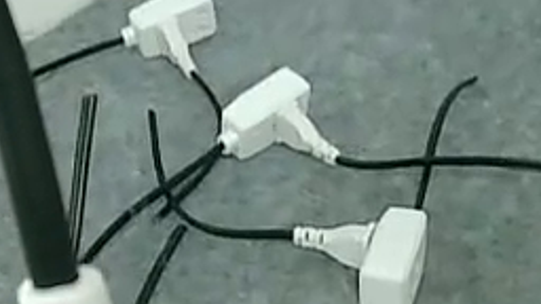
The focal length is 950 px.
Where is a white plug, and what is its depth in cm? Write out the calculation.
Position in the image: (269, 112)
Endpoints: (278, 142), (281, 68)
Span in pixels = √((281 − 278)² + (142 − 68)²) = 74 px
Physical span ≈ 4.0 cm
Depth = focal length × physical span ÷ span in pixels = 950 × 4.0 ÷ 74 = 51.4 cm
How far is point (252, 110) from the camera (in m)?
0.501
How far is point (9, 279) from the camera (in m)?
0.479
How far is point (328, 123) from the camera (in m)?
0.526
